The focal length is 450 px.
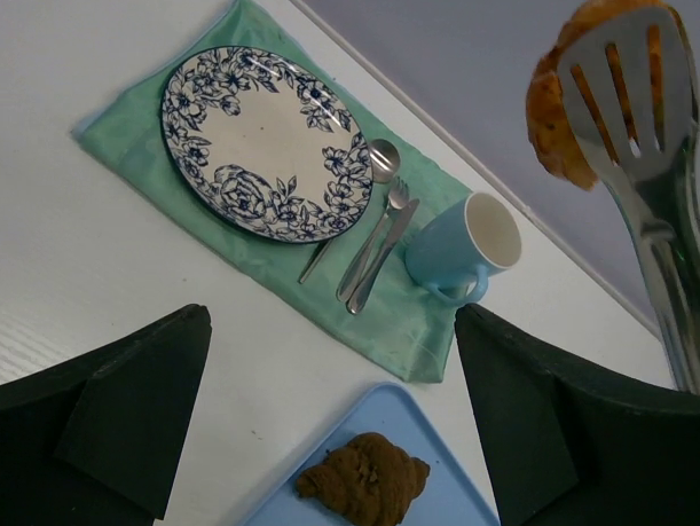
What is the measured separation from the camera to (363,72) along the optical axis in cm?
58.7

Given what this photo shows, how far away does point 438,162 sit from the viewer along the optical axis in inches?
23.63

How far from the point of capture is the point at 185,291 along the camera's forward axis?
0.350 m

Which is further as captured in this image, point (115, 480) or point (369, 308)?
point (369, 308)

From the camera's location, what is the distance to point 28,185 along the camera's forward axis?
31.6 cm

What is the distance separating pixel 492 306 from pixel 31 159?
1.595 ft

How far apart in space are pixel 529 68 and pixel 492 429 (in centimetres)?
55.7

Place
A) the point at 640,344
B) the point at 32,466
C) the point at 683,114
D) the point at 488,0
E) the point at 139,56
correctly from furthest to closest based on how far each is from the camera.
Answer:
the point at 640,344 → the point at 488,0 → the point at 139,56 → the point at 683,114 → the point at 32,466

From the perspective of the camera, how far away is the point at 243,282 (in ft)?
1.249

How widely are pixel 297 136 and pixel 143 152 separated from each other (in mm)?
159

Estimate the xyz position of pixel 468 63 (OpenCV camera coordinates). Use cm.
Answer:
(15.3, -25.9, 57.9)

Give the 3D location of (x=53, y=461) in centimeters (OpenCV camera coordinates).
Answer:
(-4.8, 3.2, 7.1)

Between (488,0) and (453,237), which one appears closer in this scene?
(453,237)

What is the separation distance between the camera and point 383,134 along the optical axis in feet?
1.786

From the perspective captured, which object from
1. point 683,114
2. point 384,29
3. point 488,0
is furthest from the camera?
point 384,29

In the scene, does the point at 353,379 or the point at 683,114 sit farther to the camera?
the point at 353,379

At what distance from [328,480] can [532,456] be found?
0.275 m

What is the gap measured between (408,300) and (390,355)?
0.220 feet

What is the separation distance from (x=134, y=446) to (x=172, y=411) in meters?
0.020

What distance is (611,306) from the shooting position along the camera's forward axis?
72.3cm

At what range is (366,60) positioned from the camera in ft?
1.997

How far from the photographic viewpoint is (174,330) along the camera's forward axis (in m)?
0.120

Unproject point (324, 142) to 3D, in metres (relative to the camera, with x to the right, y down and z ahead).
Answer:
(-0.027, -0.129, 0.481)
